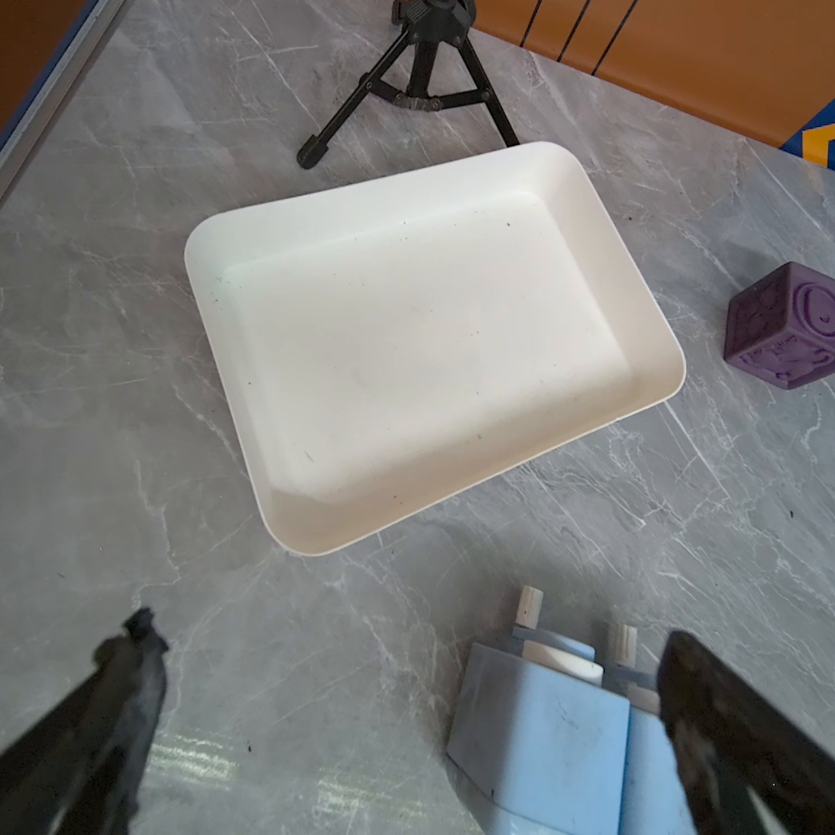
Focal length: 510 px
Input: Robot, is the white tray seen at column 434, row 324 under 100 mm from your finger tips?
Output: no
Input: What advance is still needed to bring the fingertips level with the dark purple block (millimeters)?
Output: 258 mm
Input: Gripper needs to go left or right to reach the dark purple block?
Output: right
